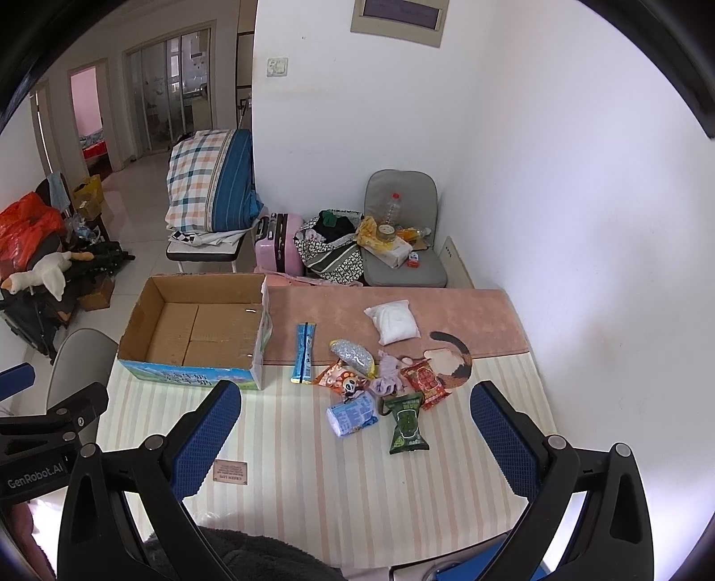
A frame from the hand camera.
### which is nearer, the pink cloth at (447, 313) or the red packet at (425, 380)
the red packet

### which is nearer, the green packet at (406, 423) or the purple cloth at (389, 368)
the green packet

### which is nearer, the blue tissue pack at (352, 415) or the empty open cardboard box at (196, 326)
the blue tissue pack

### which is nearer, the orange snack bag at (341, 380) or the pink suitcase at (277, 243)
the orange snack bag

